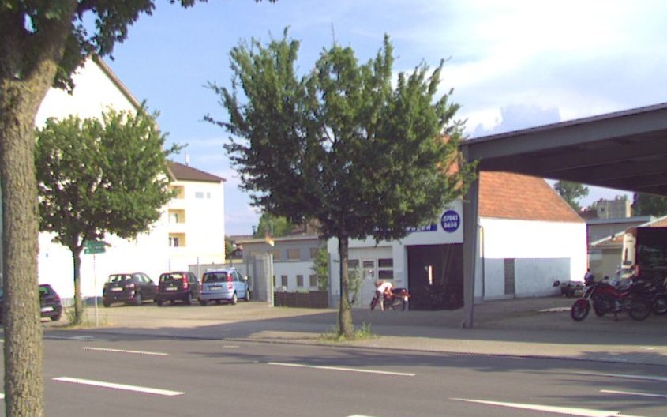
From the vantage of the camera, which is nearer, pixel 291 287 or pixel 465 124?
pixel 465 124

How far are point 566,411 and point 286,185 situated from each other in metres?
12.2

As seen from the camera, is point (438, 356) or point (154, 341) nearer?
point (438, 356)

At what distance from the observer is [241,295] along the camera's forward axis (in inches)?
1386

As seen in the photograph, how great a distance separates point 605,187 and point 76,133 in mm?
18118

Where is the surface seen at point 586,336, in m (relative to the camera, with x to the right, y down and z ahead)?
(5.72, 2.83, 17.74)

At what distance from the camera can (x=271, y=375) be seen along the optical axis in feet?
41.3

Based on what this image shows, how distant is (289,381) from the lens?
11780 millimetres

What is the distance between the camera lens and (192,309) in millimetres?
34890

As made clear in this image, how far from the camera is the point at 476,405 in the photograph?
9.05 m

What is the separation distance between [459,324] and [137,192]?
11.3m

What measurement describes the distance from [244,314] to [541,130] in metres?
15.5

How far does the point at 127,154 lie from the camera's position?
2481cm

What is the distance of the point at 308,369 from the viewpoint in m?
13.4

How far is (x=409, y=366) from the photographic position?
13.5 m

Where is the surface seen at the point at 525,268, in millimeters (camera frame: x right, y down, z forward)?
(8460, 2596, 34904)

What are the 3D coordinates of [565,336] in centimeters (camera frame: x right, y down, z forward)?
(532, 287, 1800)

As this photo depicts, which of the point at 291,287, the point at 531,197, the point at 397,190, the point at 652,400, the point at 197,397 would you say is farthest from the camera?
the point at 291,287

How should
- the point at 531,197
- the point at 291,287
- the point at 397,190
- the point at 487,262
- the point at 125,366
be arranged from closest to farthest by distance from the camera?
1. the point at 125,366
2. the point at 397,190
3. the point at 487,262
4. the point at 531,197
5. the point at 291,287

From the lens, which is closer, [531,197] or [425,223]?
[425,223]

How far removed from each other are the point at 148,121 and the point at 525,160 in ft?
41.3

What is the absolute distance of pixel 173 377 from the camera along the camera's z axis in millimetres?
12643

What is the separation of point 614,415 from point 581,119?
1160cm
